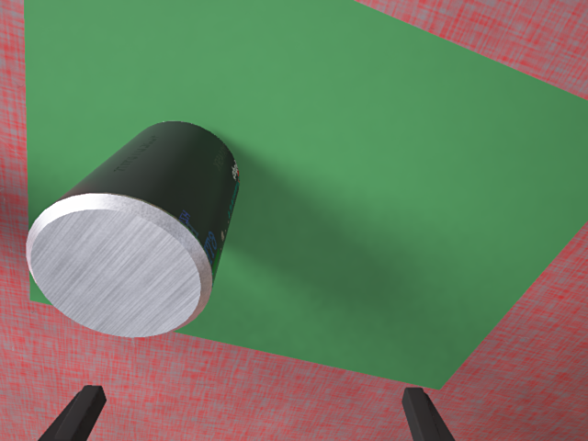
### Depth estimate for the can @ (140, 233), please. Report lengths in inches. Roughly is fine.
around 5 inches

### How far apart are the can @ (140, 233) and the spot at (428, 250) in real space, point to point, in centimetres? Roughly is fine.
around 22 centimetres

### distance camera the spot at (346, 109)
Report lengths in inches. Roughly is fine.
around 9 inches

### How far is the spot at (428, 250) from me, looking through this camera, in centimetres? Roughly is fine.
around 27 centimetres

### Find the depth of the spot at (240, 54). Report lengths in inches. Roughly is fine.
around 8 inches

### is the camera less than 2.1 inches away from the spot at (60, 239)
no

